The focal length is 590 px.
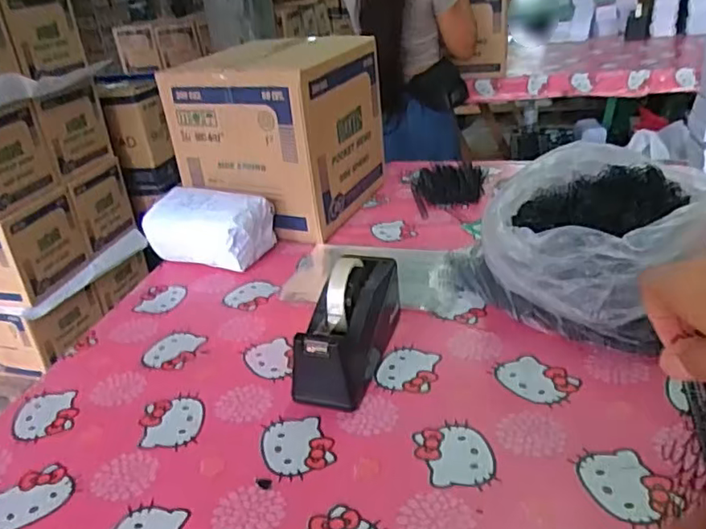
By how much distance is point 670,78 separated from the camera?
2.004 m

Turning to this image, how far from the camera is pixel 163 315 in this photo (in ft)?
2.934

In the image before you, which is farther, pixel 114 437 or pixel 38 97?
pixel 38 97

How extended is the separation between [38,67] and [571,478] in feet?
7.160

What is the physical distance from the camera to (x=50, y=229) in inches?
82.74

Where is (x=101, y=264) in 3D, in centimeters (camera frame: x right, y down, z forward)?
(-99.1, 0.2, 234.0)

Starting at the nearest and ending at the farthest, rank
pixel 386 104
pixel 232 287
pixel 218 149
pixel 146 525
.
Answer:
pixel 146 525, pixel 232 287, pixel 218 149, pixel 386 104

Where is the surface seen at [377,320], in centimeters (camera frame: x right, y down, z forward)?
(3.0, 6.8, 72.0)

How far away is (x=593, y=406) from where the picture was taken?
2.065ft

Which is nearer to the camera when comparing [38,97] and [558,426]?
[558,426]

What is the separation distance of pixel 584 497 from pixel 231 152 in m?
0.785

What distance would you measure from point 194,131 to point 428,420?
2.277 feet

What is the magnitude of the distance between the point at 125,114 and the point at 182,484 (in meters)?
2.221

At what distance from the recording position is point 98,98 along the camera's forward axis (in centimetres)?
238.1

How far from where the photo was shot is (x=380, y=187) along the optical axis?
1.251 meters

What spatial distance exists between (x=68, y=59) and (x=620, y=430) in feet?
7.580

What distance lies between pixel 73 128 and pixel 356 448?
208.6cm

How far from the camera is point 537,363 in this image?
698 millimetres

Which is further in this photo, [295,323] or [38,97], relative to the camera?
[38,97]

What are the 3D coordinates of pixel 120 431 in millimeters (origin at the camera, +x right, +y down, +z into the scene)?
(-264, 189, 672)

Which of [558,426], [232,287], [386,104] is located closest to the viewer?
[558,426]

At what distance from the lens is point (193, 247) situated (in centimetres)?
101.0

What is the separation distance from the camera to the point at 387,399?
0.674 metres
